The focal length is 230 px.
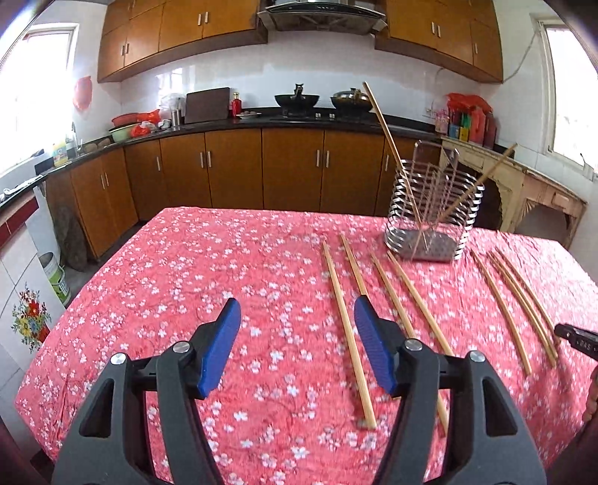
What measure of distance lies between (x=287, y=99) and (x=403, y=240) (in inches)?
52.67

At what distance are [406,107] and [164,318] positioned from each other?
207.1 centimetres

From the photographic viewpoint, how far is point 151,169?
1.37 m

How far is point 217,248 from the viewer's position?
324 millimetres

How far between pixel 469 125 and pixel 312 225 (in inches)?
72.85

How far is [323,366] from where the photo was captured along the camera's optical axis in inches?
6.94

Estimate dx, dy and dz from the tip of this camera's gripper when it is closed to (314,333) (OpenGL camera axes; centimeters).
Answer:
(1.5, -5.2, -7.6)

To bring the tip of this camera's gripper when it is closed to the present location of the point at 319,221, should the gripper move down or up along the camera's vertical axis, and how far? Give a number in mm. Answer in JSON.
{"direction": "up", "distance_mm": 73}

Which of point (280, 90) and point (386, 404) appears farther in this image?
point (280, 90)

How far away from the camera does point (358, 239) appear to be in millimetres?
356

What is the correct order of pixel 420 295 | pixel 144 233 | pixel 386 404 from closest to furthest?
pixel 386 404 → pixel 420 295 → pixel 144 233

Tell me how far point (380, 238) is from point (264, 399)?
0.29 metres

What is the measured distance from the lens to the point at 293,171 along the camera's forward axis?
1.36 meters

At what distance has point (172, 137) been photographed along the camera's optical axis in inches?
49.12

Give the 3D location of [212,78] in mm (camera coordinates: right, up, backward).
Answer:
(-729, 1390, -1482)

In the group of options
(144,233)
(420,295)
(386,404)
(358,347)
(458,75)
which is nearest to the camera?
(386,404)

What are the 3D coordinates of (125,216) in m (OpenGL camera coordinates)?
(-1.347, 0.203, -1.415)

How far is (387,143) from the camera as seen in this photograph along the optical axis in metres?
1.23

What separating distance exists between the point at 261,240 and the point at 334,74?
5.750 ft

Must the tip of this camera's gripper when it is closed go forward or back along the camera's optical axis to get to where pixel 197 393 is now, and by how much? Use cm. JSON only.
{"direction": "back", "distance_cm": 7.4}

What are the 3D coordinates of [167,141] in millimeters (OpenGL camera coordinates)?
(-878, 680, -1262)

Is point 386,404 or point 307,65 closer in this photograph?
point 386,404

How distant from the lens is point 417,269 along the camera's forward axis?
294 mm

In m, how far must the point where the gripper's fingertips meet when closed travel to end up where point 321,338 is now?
0.09

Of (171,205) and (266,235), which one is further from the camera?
(171,205)

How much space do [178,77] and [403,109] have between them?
1.97m

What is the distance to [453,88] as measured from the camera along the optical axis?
135.0 cm
